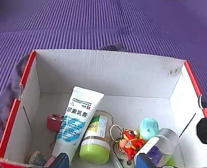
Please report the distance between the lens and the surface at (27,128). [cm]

31.3 cm from the camera.

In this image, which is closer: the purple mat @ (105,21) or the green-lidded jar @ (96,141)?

The green-lidded jar, it seems.

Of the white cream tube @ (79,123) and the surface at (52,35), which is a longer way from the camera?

The surface at (52,35), it's more distant.

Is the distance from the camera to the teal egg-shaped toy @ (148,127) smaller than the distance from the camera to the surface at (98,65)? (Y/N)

Y

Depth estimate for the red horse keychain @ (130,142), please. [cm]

The depth is 31.3 cm.

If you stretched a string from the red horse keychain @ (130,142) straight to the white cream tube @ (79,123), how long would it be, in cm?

I get 8.6 cm.

